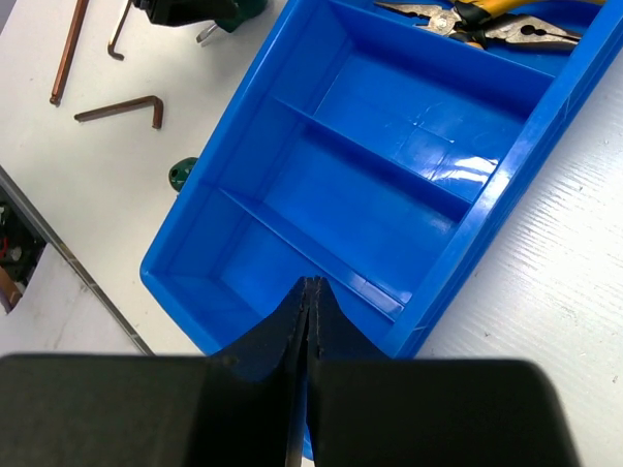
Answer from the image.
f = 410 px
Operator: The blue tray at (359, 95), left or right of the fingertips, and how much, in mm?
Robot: right: 28
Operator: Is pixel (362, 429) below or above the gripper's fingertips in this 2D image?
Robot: below
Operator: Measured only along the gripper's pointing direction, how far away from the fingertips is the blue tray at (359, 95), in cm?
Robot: 22.7
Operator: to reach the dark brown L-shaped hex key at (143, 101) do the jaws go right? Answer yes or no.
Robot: no
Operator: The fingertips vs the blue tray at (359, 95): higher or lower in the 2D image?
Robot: lower
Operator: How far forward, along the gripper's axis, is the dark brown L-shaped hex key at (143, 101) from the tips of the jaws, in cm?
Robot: 33.8
